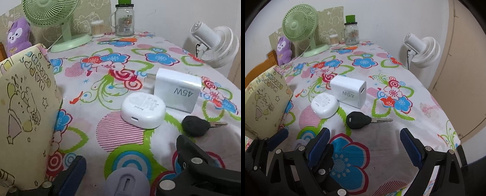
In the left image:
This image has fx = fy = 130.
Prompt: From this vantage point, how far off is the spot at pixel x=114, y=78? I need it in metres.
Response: 0.235

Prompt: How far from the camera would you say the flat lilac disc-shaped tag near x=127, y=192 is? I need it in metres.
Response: 0.085

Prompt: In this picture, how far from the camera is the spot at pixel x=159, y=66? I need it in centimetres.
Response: 26.7

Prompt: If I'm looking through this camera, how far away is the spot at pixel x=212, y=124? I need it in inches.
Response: 5.6

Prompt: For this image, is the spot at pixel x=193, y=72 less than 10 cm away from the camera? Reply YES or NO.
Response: NO

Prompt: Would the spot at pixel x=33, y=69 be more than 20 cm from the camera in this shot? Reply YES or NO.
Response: NO

